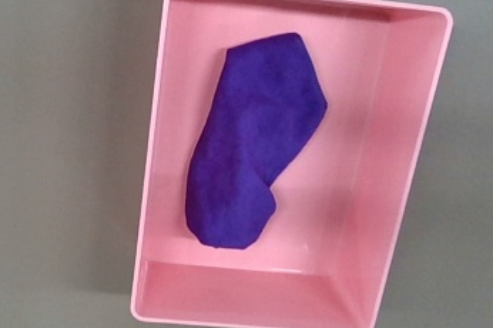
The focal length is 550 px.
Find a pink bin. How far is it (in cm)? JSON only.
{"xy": [312, 274], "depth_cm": 63.3}
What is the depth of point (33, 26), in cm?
54.3
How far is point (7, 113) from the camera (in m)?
0.567
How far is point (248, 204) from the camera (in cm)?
56.1
